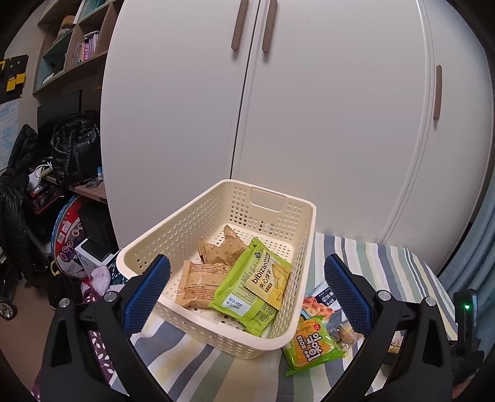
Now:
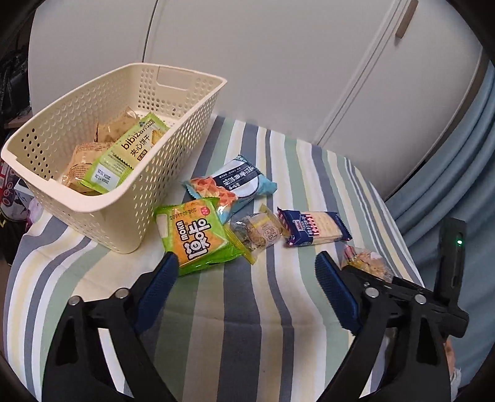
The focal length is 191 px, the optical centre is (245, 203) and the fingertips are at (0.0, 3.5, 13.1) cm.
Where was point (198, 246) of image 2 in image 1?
[314, 352]
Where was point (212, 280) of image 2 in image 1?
[318, 372]
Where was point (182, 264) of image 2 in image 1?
[302, 364]
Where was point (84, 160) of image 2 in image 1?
[202, 280]
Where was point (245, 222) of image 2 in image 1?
[338, 329]
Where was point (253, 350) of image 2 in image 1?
out of view
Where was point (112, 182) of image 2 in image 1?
[243, 308]
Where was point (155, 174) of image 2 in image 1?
[292, 311]
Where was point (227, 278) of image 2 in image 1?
[327, 369]
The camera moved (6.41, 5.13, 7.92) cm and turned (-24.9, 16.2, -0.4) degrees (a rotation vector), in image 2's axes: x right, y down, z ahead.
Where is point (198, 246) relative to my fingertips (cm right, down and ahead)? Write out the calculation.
Match in image 1: (314, 352)
Lens distortion: too large to triangulate
Estimated depth: about 15.9 cm
Right of the camera: about -4.1 cm
Down from the camera: about 3.8 cm
From the fingertips = (right, down, depth) - fingertips = (-4.1, 3.8, 15.9) - (0.0, 3.5, 13.1) = (-4.1, 0.3, 2.8) cm
Between the fingers? no
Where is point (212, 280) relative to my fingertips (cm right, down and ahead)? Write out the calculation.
Match in image 1: (318, 372)
Lens distortion: too large to triangulate
Estimated depth: about 16.7 cm
Right of the camera: about -3.1 cm
Down from the camera: about 7.3 cm
From the fingertips = (right, down, depth) - fingertips = (-3.1, 7.3, 16.7) - (0.0, 3.5, 13.1) = (-3.1, 3.8, 3.6) cm
Between the fingers? no
